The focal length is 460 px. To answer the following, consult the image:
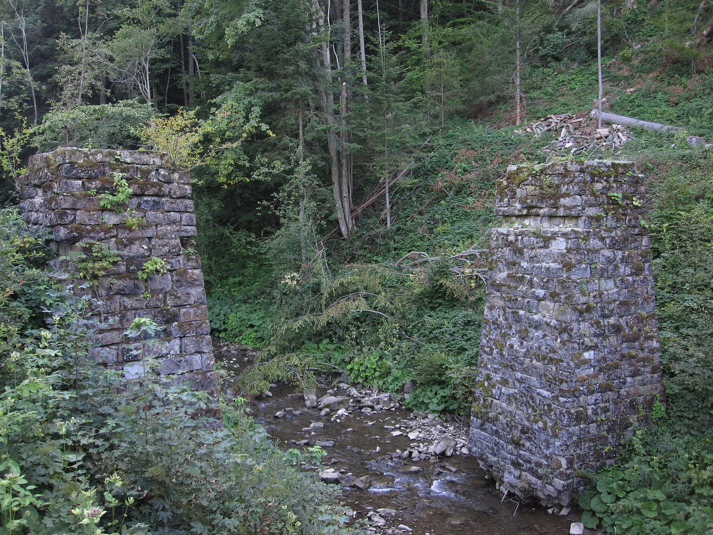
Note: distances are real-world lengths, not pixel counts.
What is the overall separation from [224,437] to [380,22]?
21505 mm

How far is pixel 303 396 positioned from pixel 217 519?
22.9ft

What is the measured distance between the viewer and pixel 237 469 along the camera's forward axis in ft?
10.6

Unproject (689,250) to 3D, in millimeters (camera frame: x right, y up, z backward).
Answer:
(5462, 271, -7613)

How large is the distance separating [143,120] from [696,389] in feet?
40.5

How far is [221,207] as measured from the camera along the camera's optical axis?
14.6m

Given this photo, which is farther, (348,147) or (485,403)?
(348,147)

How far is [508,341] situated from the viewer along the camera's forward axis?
5930 millimetres

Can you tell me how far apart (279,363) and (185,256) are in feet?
20.1

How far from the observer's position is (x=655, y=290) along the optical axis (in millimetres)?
7359

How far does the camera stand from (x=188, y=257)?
4398 mm

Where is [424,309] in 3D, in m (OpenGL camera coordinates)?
(1.52, -0.92, -10.30)

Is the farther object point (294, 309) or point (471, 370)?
point (294, 309)

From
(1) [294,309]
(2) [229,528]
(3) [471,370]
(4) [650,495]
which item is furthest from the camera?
(1) [294,309]

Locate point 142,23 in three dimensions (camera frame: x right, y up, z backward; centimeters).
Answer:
(-835, 950, -1812)

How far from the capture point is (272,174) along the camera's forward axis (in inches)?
527

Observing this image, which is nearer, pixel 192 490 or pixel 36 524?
pixel 36 524

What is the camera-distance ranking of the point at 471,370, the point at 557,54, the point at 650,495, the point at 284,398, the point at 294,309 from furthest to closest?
the point at 557,54
the point at 294,309
the point at 284,398
the point at 471,370
the point at 650,495

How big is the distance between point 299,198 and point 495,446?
864cm

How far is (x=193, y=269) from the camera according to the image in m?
4.41

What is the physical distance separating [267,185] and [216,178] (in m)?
1.56

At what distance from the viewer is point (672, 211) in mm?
8484

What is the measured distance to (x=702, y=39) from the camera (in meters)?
13.7
